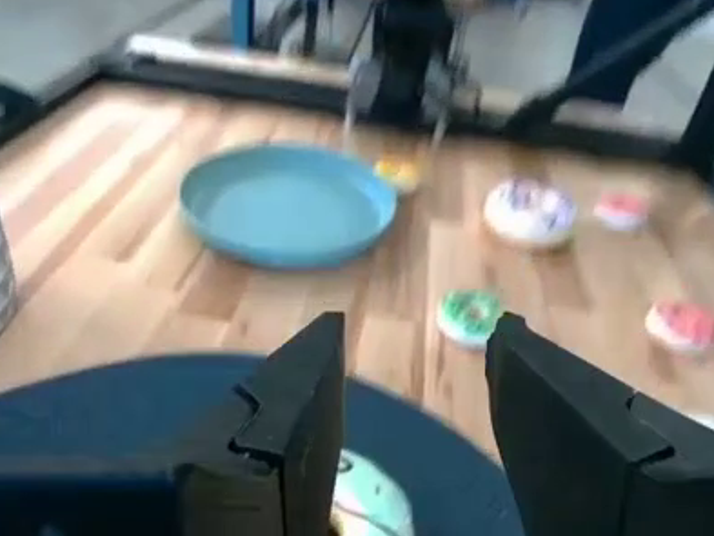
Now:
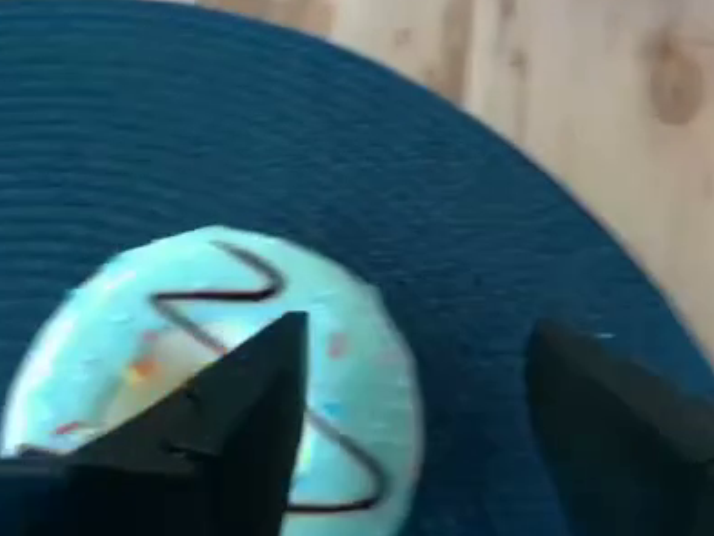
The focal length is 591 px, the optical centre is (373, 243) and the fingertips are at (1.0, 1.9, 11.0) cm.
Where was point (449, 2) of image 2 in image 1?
[412, 360]
